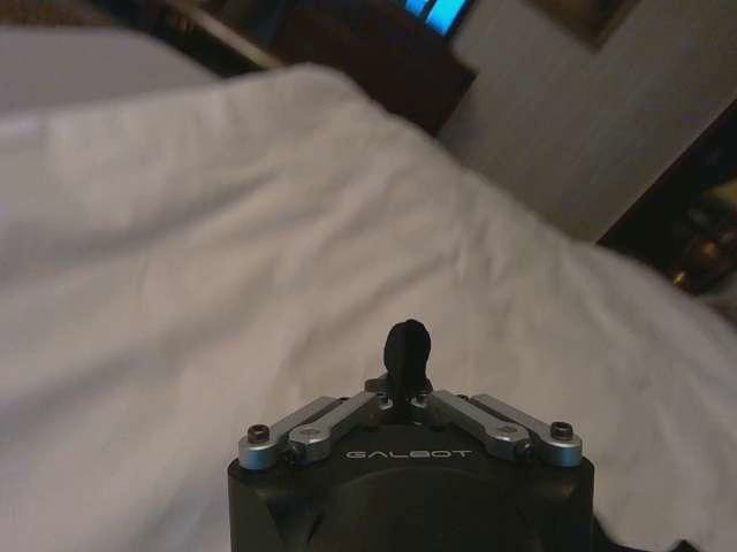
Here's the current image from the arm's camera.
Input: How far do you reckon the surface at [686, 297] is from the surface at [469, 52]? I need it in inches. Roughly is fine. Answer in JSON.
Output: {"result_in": 89}
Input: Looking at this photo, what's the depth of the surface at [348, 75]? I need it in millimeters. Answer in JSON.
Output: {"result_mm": 2645}
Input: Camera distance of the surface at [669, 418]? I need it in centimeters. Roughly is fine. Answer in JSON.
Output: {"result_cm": 69}
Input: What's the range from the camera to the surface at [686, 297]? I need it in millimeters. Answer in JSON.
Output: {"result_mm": 1375}
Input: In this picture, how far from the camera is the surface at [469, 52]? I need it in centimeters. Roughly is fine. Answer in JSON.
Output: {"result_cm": 298}
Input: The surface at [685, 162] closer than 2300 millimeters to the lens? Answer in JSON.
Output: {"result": false}
